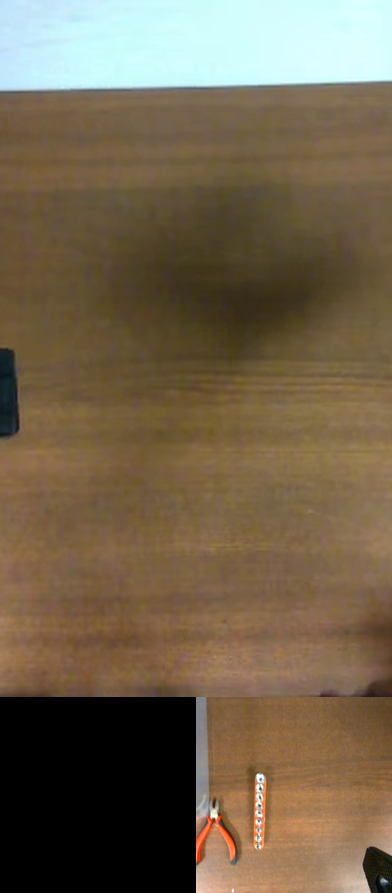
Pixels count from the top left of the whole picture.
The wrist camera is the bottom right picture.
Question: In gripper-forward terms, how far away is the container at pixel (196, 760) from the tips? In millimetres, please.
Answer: around 161mm

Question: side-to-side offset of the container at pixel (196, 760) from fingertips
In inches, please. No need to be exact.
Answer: 4in left

